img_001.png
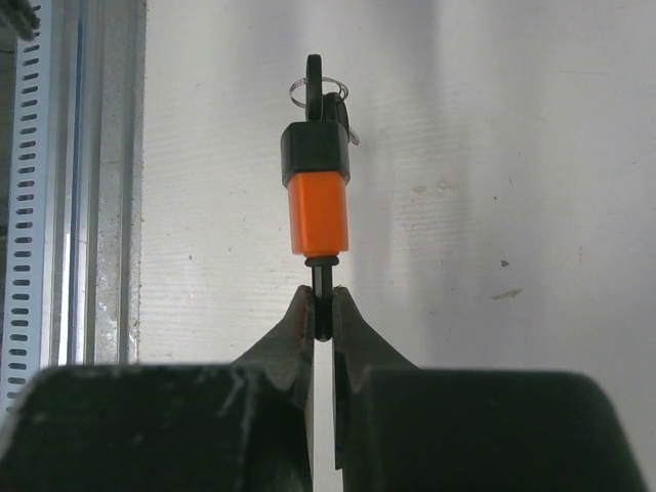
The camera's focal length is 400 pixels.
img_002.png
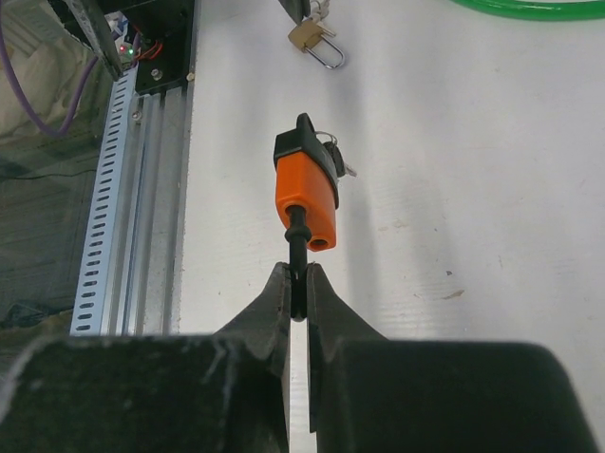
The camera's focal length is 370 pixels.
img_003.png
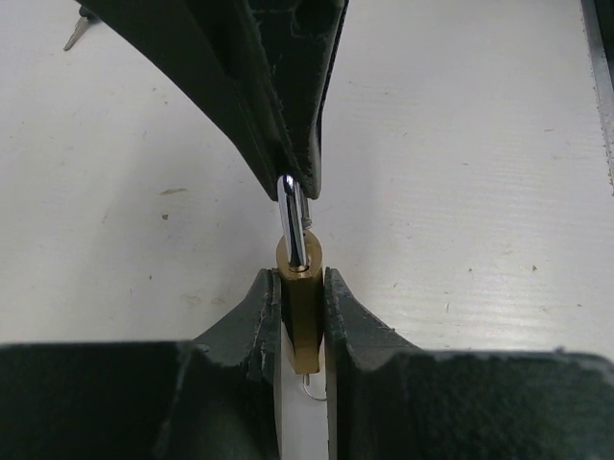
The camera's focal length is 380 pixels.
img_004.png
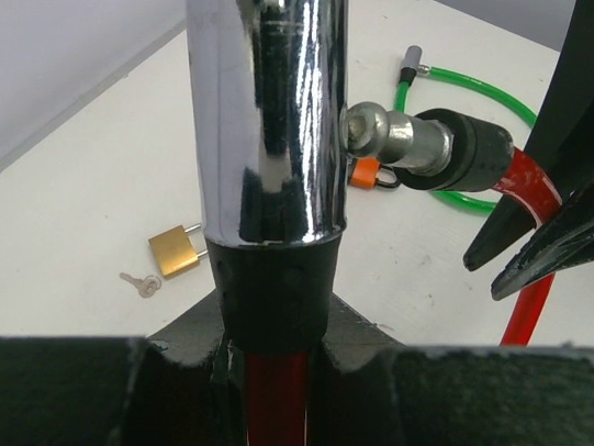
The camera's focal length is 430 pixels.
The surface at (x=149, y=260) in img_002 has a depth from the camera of 368 mm.
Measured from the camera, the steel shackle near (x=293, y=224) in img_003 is 124 mm away.
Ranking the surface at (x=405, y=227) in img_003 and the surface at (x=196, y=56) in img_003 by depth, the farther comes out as the surface at (x=405, y=227) in img_003.
